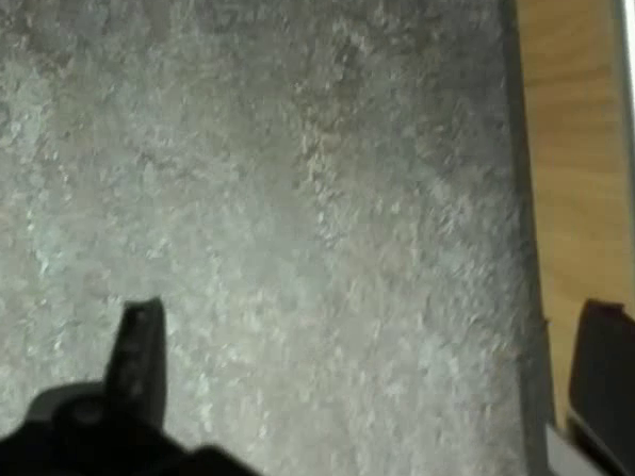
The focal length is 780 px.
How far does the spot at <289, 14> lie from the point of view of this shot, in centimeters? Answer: 88.2
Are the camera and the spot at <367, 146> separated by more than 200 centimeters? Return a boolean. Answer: false
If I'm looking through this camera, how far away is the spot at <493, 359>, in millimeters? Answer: 957
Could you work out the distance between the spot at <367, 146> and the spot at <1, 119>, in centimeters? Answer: 42.2
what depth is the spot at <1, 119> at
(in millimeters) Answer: 862
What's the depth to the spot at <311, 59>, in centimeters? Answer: 89.0
